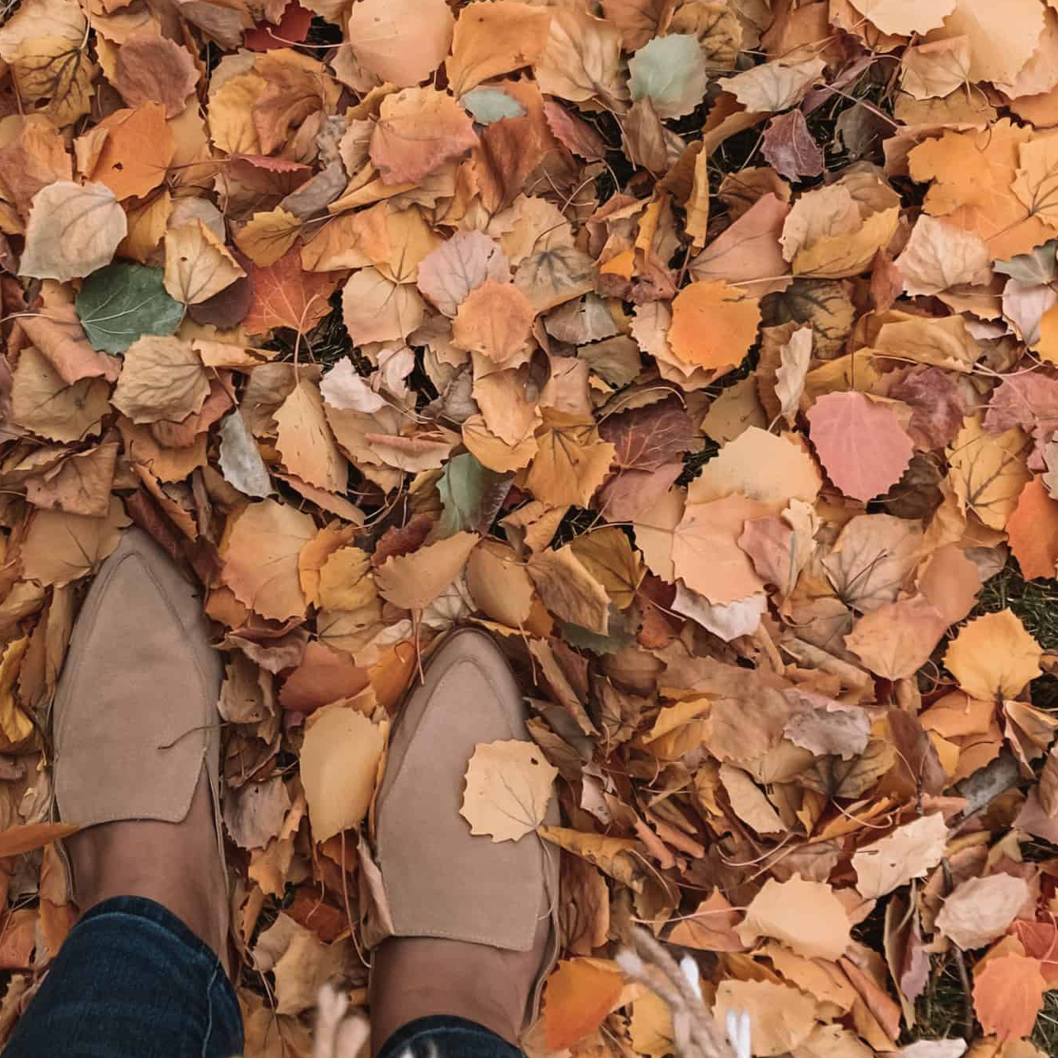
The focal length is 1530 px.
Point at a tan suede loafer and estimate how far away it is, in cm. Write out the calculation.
Pixel: (437, 831)
Edge pixels: (441, 644), (526, 1021)
Size in pixels = √((526 - 441)² + (1021 - 644)²) = 386 px
True size ≈ 20.2 cm
Depth = focal length × true size / size in pixels = 1530 × 20.2 / 386 = 80.1 cm
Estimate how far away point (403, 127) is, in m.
0.77
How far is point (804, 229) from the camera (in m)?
0.78
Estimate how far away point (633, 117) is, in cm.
78.2
